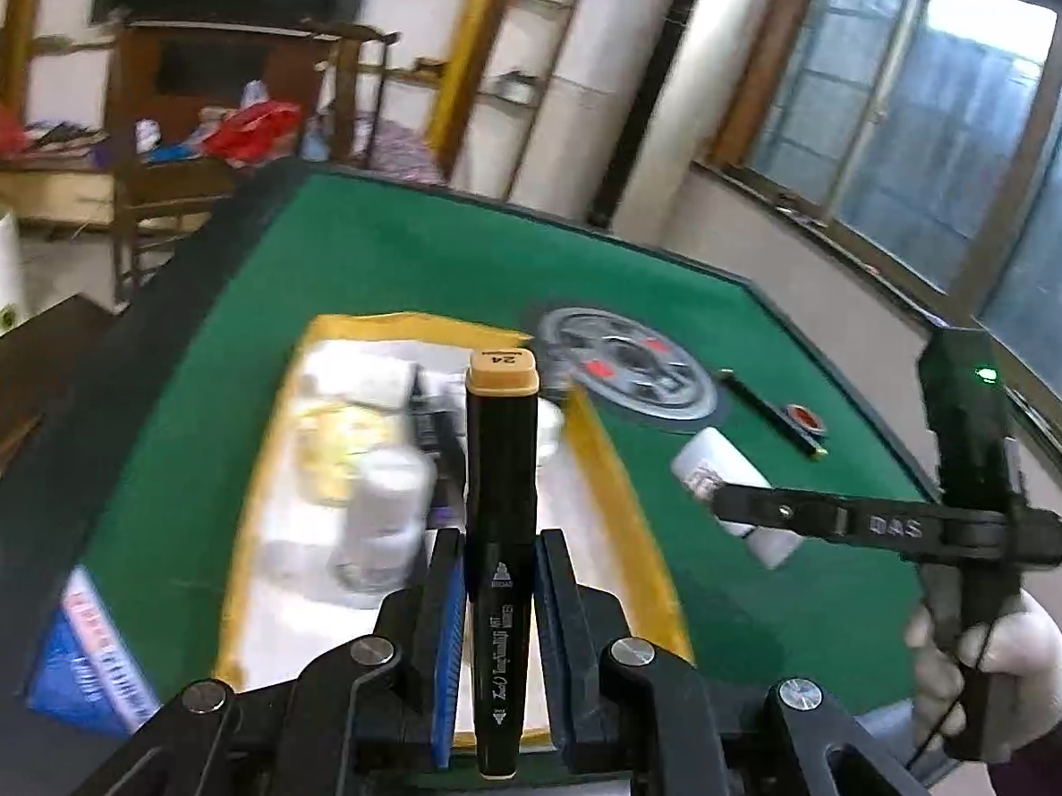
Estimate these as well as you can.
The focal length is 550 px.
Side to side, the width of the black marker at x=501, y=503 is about 13 millimeters.
